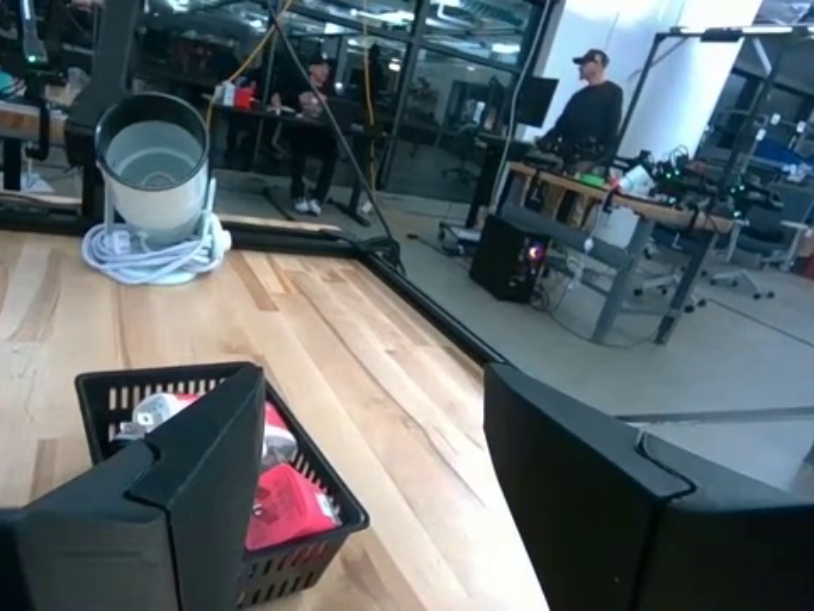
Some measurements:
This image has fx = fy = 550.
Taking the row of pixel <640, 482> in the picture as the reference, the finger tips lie above it.
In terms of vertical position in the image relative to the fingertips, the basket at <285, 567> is further down.
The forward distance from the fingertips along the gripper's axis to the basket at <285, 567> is 9.9 centimetres.
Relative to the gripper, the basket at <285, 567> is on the left.
